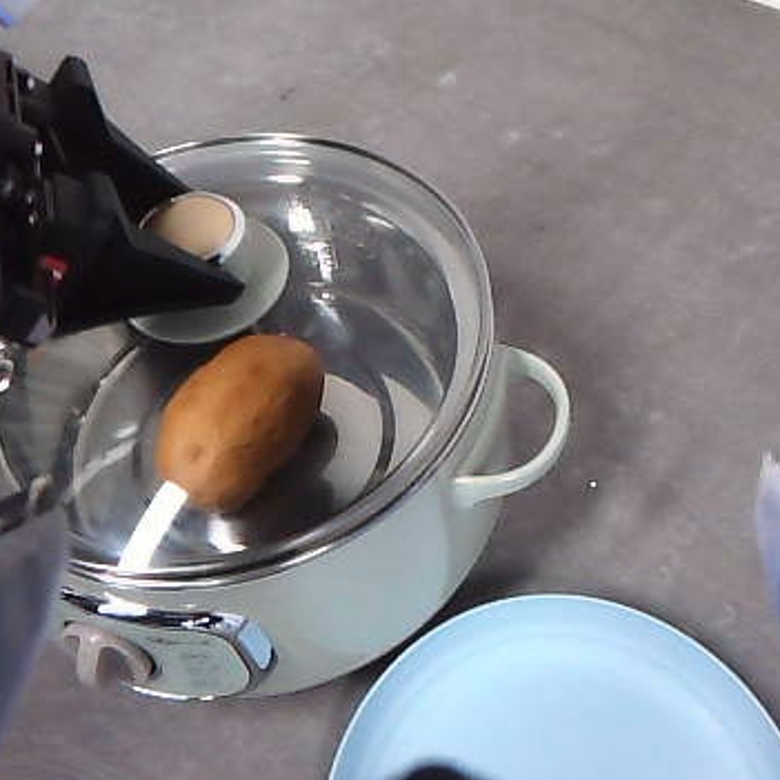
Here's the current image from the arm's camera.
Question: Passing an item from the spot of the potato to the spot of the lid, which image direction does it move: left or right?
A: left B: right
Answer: B

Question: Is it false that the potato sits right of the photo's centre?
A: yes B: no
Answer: A

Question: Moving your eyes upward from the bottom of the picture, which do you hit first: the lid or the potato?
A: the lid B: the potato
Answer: B

